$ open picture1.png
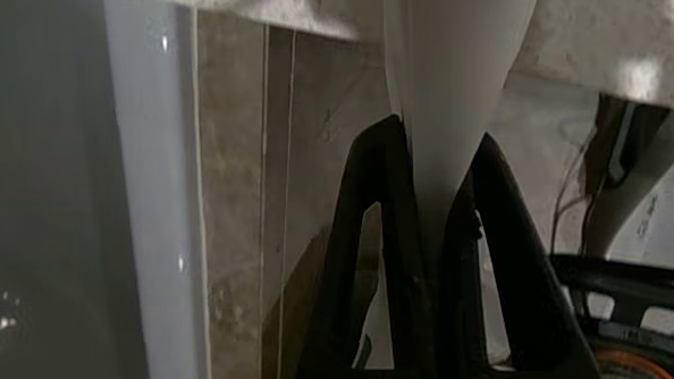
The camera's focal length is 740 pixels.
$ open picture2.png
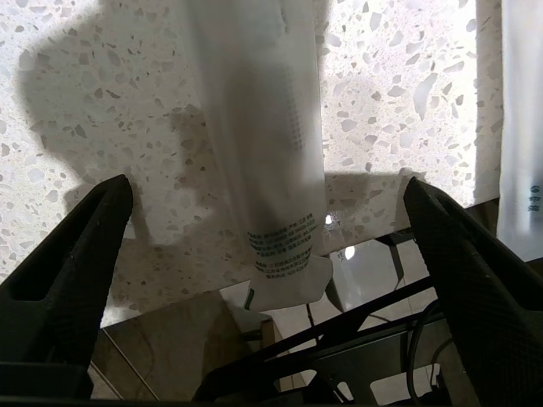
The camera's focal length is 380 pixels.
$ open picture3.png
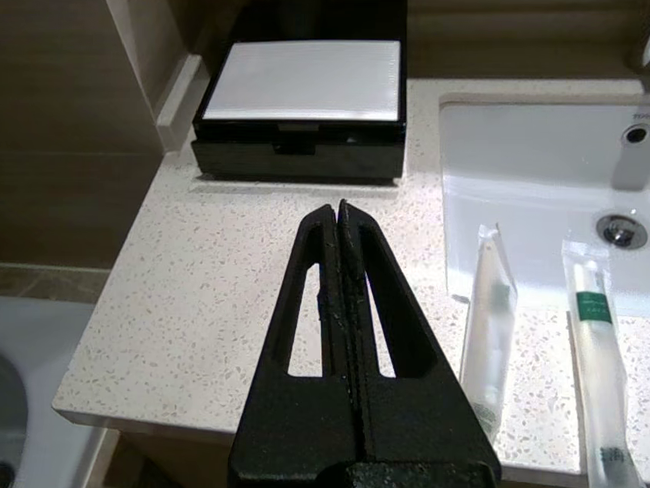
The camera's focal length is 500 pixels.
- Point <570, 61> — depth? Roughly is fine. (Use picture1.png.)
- Maybe 253 mm.
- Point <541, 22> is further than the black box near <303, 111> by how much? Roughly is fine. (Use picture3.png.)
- Approximately 140 mm.
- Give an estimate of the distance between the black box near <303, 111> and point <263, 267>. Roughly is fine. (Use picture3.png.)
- Looks like 162 mm.
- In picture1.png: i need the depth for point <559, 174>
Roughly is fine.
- Depth: 1267 mm.
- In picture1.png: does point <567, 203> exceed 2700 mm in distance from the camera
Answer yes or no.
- No
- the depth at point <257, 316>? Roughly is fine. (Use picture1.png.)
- Depth: 741 mm.
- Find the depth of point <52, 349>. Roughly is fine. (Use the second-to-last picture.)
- It's about 74 mm away.
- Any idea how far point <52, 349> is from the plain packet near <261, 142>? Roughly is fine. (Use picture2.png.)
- My estimate is 72 mm.
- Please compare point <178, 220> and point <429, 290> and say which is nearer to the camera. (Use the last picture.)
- The closer one is point <429, 290>.
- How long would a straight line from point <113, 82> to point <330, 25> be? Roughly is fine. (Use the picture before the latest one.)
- Best guess: 66 mm.
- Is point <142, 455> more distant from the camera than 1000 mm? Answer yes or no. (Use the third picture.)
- No
